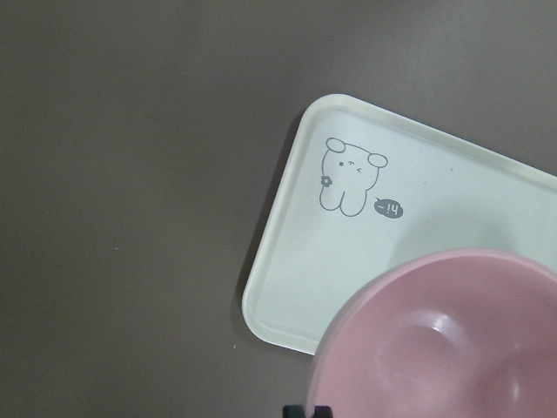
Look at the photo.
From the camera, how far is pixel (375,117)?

14 in

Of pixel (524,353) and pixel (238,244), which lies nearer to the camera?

pixel (524,353)

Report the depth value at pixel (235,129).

14 in

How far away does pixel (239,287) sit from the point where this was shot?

14 in

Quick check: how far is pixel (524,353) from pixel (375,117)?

9 in

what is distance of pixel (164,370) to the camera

13 in

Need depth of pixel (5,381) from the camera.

12 in

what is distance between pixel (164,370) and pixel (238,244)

5 in

